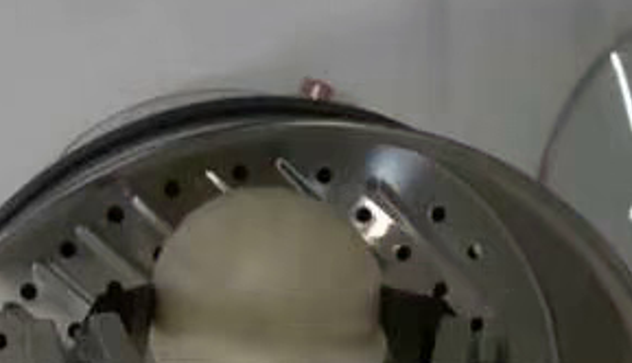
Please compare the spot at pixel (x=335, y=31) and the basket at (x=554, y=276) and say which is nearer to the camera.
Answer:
basket at (x=554, y=276)
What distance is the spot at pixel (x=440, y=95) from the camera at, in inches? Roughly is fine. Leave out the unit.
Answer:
18
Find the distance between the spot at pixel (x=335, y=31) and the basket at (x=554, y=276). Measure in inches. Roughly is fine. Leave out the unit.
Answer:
8
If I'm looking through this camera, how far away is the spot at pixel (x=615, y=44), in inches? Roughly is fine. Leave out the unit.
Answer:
19
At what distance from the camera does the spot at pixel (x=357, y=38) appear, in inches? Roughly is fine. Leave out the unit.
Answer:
17
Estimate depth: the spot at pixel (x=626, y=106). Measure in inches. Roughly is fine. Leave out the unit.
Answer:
20
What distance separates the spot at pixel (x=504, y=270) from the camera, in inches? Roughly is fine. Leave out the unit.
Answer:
12
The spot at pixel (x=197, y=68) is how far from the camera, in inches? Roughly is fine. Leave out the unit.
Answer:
16
